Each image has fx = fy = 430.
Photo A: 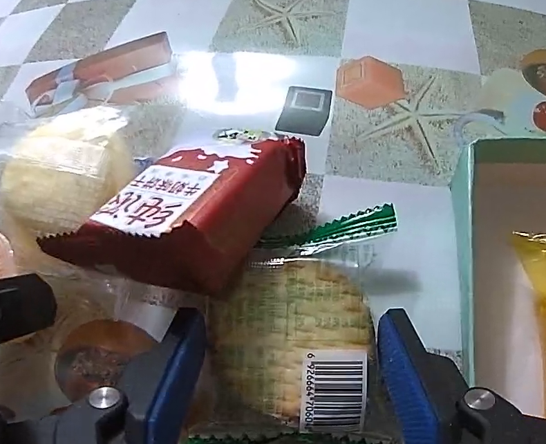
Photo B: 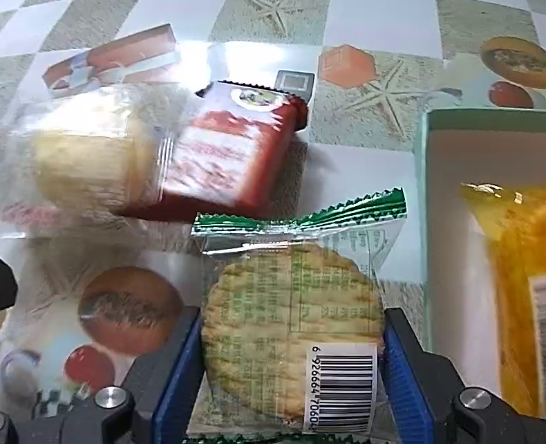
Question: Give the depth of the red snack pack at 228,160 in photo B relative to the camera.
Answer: About 161 mm

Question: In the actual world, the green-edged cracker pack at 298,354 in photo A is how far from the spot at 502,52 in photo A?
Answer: About 173 mm

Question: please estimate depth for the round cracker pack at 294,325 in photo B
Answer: About 110 mm

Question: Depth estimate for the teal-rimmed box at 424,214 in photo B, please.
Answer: About 145 mm

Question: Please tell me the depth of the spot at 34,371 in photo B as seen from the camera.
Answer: About 168 mm

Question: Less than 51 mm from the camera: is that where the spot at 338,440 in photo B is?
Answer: No

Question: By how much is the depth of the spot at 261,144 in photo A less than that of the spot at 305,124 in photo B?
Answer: 55 mm

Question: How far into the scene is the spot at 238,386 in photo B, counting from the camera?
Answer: About 105 mm

